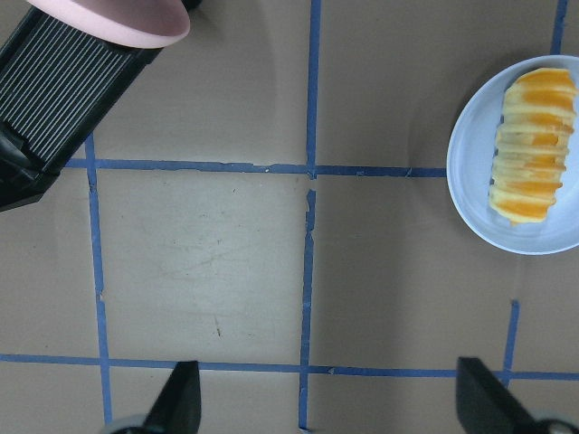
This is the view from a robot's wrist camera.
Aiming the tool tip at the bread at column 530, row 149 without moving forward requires 0.211 meters right and 0.095 meters up.
